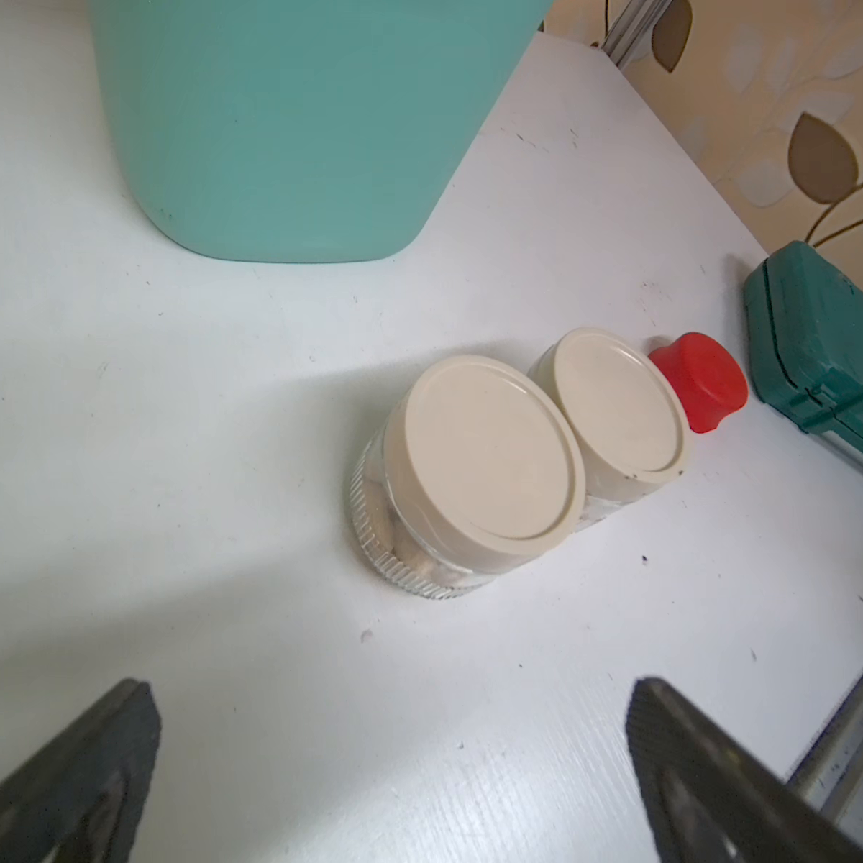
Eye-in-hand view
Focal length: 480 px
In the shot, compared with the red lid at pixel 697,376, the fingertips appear lower.
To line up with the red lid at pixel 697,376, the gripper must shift right.
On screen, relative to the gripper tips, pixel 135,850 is lower.
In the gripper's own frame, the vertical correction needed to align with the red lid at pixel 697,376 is 3.4 centimetres down.
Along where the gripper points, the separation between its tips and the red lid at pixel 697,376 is 25.9 centimetres.
